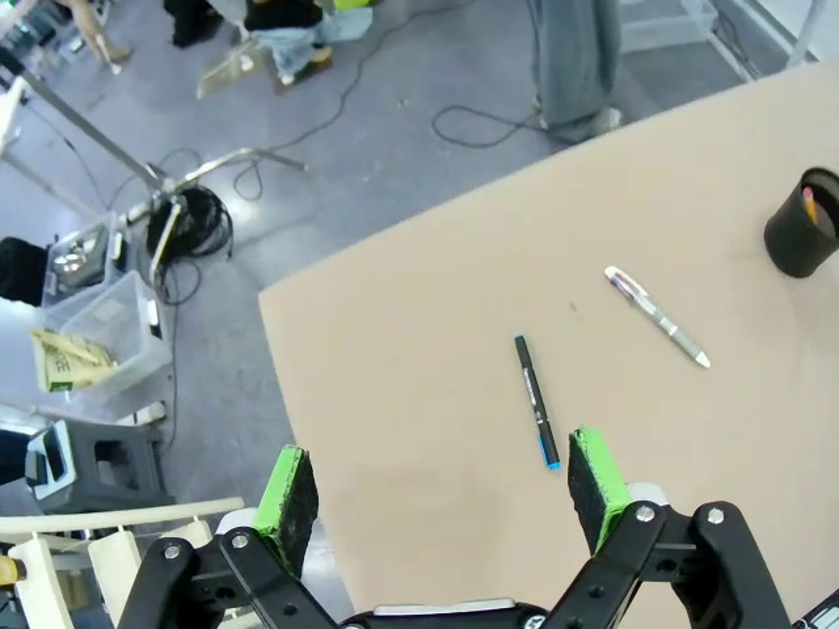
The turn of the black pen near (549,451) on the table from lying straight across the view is 78 degrees.
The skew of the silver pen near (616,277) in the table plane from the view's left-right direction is 48 degrees.
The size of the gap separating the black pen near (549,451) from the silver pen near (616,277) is 4.2 inches.
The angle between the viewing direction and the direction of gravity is 22 degrees.
